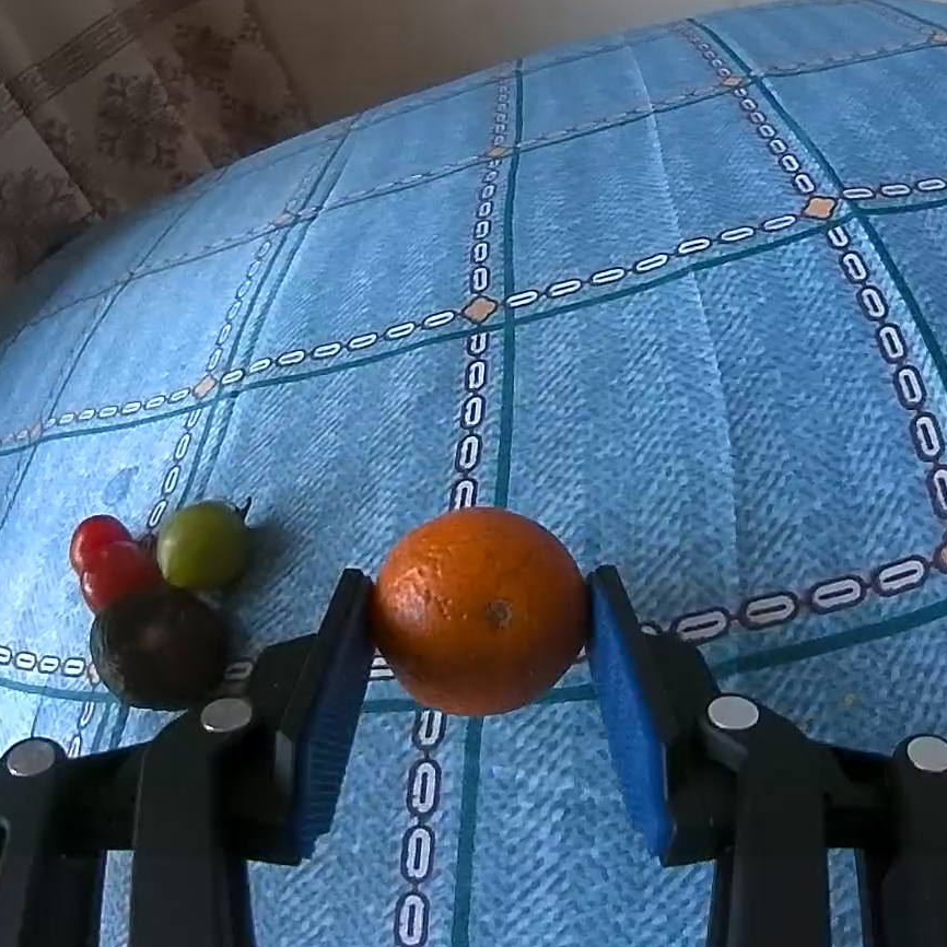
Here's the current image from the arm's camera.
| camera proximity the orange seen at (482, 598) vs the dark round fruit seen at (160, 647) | The orange. |
